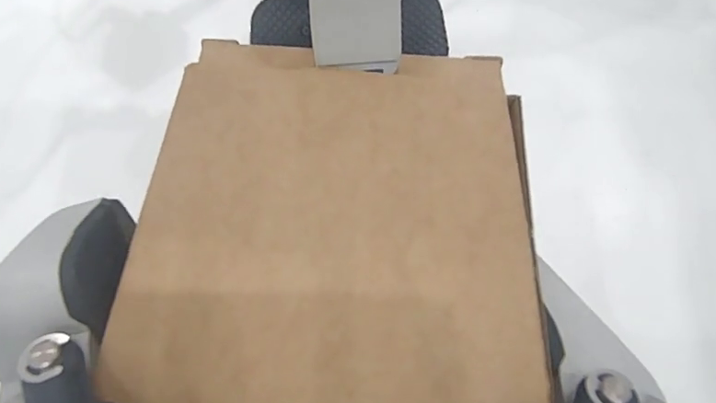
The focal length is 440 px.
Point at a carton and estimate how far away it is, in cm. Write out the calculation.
Position in the image: (334, 254)
Opposite edges: (135, 231), (535, 256)
Apparent size = √((535 − 135)² + (256 − 231)²) = 401 px
True size ≈ 8.2 cm
Depth = focal length × true size ÷ apparent size = 440 × 8.2 ÷ 401 = 9.0 cm
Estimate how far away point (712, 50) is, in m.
0.238
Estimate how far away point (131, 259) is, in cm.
8.8
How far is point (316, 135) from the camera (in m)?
0.100
